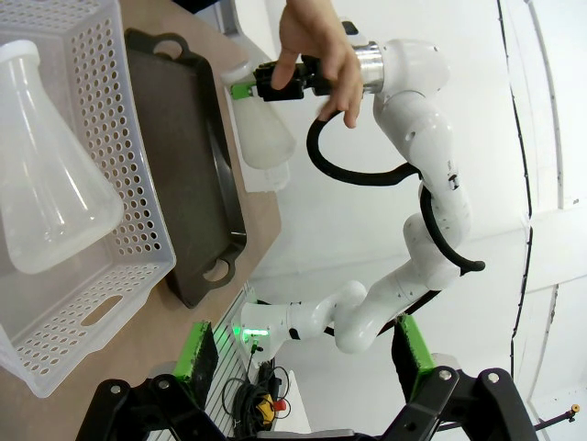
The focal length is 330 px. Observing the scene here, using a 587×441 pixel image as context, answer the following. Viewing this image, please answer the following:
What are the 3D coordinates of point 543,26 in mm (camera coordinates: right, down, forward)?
(1391, -1104, 1218)

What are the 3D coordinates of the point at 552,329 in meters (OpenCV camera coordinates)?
(1.807, 0.727, 1.733)

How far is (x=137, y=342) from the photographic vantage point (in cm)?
33.9

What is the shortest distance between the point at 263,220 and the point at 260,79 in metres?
0.505

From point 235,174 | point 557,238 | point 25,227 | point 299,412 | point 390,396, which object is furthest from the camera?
point 390,396

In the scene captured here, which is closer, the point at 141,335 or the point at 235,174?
the point at 141,335

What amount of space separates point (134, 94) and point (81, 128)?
0.431 feet

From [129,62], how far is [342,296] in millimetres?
875

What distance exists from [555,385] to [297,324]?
251.4 cm

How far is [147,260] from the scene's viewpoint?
321 millimetres

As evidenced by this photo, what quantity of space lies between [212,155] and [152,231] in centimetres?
34.2

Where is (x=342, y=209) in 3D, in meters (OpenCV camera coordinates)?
(0.279, -0.090, 1.876)

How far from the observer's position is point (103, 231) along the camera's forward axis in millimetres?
216

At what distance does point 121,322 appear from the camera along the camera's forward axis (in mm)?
233

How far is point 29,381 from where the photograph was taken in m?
0.138

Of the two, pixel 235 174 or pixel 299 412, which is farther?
pixel 299 412

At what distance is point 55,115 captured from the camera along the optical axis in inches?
7.77

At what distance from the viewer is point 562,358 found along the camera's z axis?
1.784 meters

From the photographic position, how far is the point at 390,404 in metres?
2.111

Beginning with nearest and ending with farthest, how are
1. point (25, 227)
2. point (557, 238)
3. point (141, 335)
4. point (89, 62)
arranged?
point (25, 227)
point (89, 62)
point (141, 335)
point (557, 238)

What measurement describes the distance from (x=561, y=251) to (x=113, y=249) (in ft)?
7.317

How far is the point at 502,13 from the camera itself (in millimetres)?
1256

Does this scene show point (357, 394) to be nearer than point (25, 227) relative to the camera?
No
